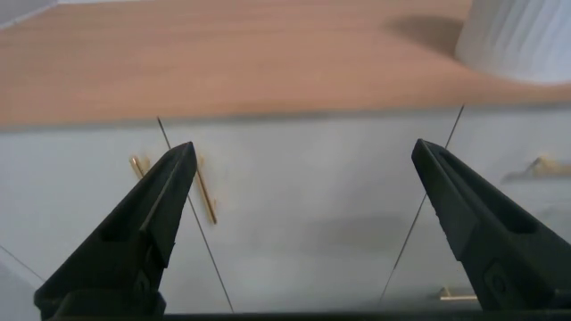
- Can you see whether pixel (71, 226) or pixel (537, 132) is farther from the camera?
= pixel (71, 226)
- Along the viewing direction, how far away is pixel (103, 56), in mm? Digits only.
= 452
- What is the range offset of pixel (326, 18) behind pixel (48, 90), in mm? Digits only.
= 213
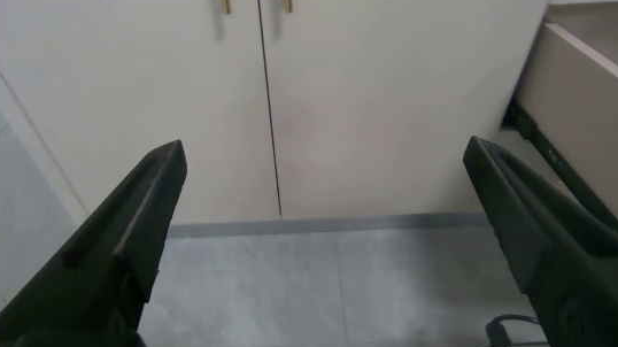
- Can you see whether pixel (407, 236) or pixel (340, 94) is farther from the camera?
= pixel (407, 236)
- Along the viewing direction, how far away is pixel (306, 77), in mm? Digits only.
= 573
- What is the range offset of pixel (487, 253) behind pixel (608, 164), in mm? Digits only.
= 417
